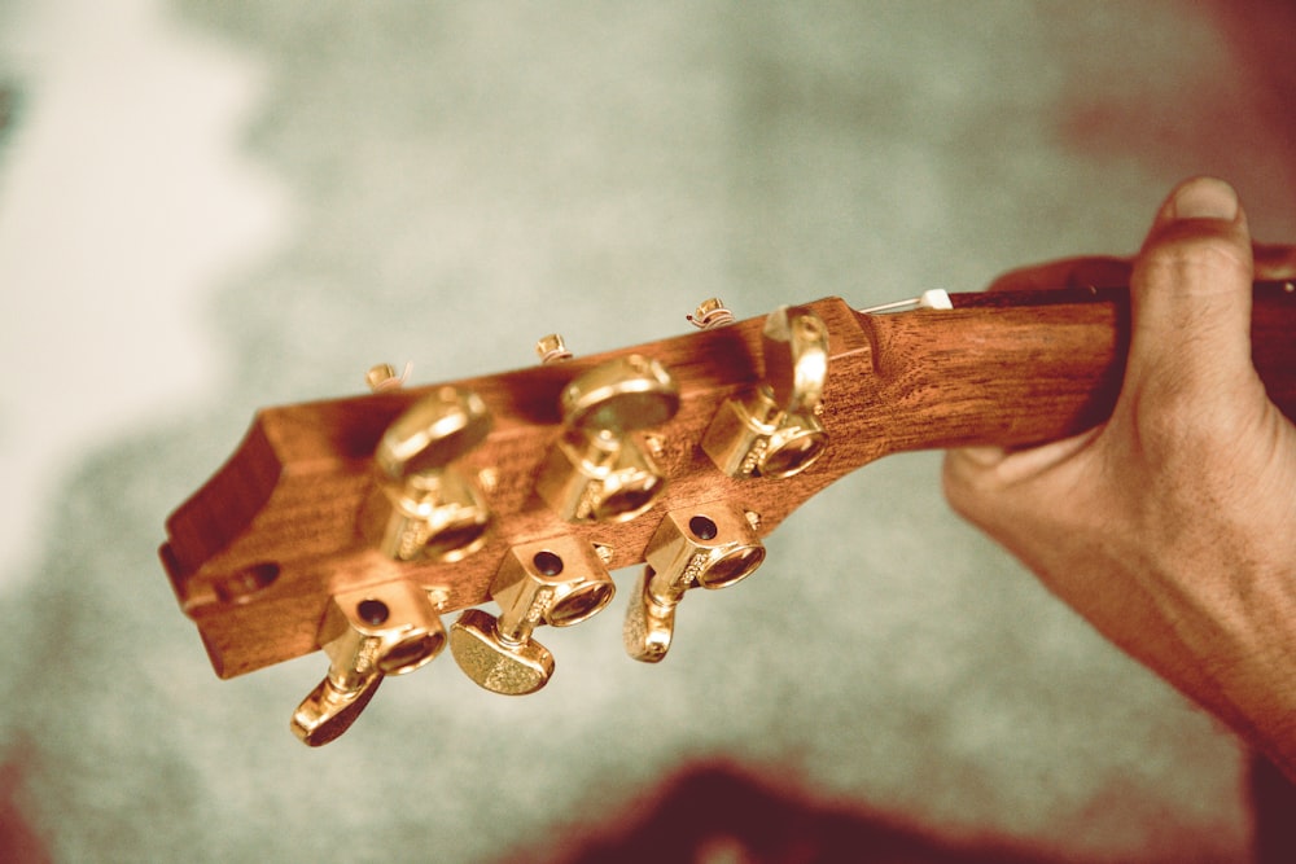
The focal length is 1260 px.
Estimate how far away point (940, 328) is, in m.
0.38
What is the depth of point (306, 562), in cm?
29.1
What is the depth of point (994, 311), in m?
0.39
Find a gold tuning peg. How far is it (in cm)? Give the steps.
Location: (430, 479)
Edge pixels: (417, 557), (445, 387)
Size in the image = sqrt((445 - 417)**2 + (557 - 387)**2) = 172 px
Physical size ~ 3.6 cm
Depth = focal length * physical size / size in the image = 1260 * 3.6 / 172 = 26.4 cm
